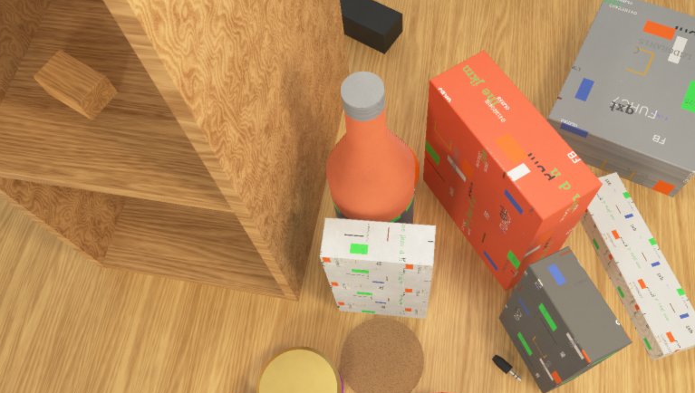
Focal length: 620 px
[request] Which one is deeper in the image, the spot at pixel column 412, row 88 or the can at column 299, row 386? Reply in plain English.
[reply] Of the can at column 299, row 386 and the spot at pixel column 412, row 88, the camera is farther from the spot at pixel column 412, row 88.
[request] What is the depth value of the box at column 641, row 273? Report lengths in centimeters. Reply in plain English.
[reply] Seen from the camera, the box at column 641, row 273 lies at a depth of 62.7 cm.
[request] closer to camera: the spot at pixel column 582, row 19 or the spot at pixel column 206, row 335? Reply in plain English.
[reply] In the depth comparison of the spot at pixel column 582, row 19 and the spot at pixel column 206, row 335, the closer one is the spot at pixel column 206, row 335.
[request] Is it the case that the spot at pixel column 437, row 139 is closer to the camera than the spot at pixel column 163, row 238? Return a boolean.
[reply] true
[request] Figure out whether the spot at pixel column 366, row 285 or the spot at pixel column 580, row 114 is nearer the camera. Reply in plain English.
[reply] Comparing the spot at pixel column 580, row 114 and the spot at pixel column 366, row 285, the smaller distance from the camera belongs to the spot at pixel column 366, row 285.
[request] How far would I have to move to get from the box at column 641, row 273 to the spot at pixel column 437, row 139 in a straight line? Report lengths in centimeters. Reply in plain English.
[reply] The actual distance between the box at column 641, row 273 and the spot at pixel column 437, row 139 is close to 24.5 cm.
